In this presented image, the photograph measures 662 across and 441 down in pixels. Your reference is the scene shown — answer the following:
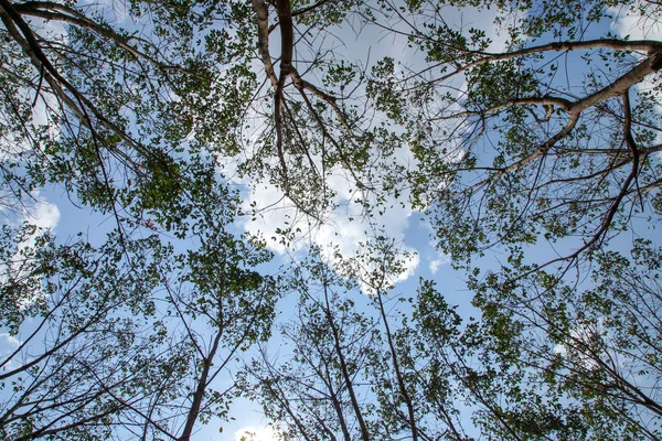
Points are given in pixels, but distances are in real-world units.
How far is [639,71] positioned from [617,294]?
7.76 m

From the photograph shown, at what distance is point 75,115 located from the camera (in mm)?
5574

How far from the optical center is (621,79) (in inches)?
197

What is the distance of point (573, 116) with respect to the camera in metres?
6.45

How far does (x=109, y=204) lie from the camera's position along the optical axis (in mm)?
6074

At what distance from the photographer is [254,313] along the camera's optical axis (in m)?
9.80

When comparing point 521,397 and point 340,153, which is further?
point 521,397

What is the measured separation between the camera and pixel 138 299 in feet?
29.2

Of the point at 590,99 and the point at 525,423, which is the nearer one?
the point at 590,99

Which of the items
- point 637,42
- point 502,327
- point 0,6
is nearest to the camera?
point 0,6

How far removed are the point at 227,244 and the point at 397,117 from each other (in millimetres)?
5537

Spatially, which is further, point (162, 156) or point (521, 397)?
point (521, 397)

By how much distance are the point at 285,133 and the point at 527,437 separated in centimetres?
1046

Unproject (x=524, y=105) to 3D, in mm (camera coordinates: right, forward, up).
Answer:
(4692, 7723, 2794)

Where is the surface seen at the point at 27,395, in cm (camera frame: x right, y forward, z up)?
(-659, 691, -379)

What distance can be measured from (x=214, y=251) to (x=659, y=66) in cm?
929

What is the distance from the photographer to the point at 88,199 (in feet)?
20.9

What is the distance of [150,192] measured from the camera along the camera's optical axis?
568 cm

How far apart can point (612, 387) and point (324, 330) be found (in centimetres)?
705

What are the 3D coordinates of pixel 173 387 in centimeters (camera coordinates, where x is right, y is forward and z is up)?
(-429, 870, -456)

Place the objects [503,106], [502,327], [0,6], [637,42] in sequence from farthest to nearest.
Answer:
[502,327]
[503,106]
[637,42]
[0,6]

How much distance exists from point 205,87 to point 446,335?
868 centimetres

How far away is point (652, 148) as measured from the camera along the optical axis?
663 cm
